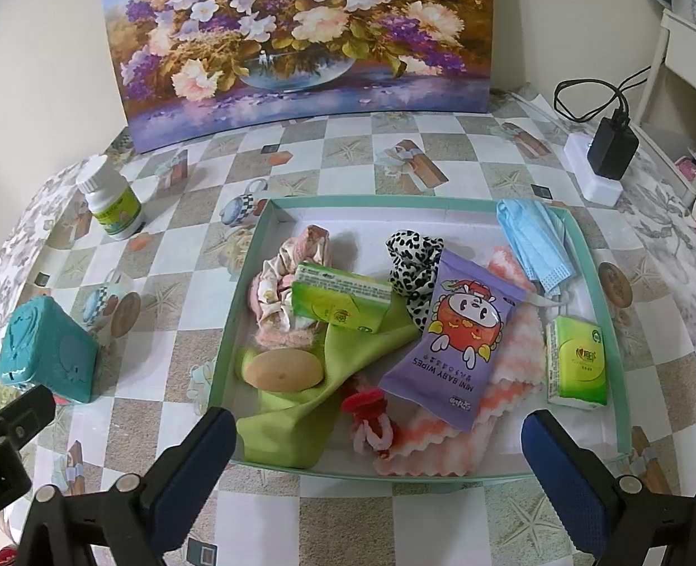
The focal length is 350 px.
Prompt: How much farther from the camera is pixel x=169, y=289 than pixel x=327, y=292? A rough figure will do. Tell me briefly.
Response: By about 99 millimeters.

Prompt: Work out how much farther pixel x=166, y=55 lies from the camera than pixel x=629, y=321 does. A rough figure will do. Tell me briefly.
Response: by 157 millimeters

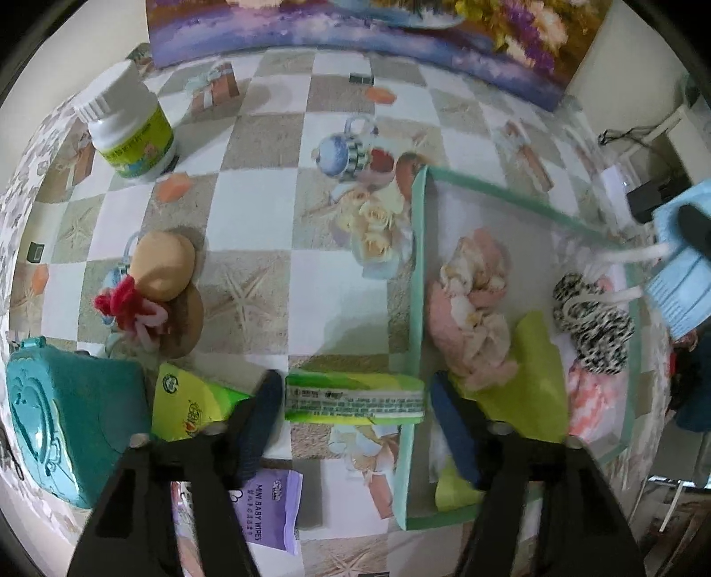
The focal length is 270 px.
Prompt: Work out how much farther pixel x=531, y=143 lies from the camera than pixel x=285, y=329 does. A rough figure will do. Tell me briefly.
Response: by 67 millimeters

